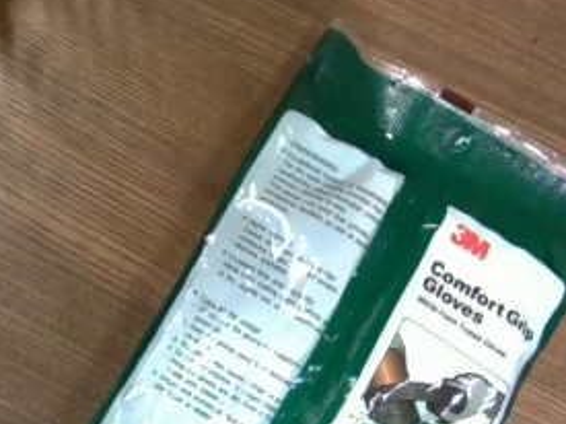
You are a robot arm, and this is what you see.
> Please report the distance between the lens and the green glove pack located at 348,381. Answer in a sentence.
Its depth is about 0.242 m.
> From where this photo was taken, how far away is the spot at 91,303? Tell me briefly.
Maybe 0.244 m.
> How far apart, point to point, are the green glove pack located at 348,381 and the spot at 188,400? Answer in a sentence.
That's roughly 0.057 m.
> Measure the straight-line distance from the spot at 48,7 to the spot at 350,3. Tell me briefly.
Just about 0.123 m.
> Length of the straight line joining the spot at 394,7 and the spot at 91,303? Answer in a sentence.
I get 0.172 m.
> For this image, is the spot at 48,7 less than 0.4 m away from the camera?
yes
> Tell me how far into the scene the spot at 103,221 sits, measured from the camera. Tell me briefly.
Depth: 0.251 m.
